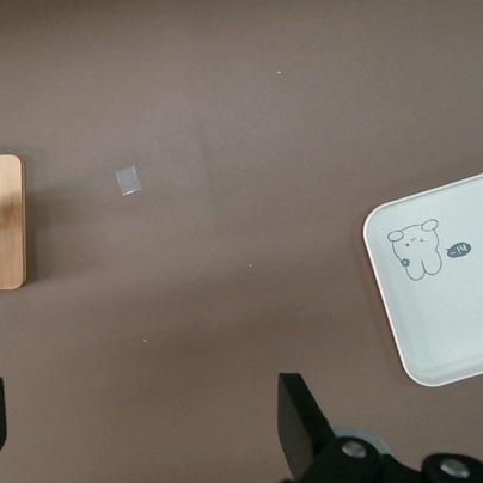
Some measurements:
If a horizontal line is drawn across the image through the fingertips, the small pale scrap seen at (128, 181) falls above it.
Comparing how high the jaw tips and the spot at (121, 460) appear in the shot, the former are higher.
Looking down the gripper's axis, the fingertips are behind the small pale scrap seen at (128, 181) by 39 cm.
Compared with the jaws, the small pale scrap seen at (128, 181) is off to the left.
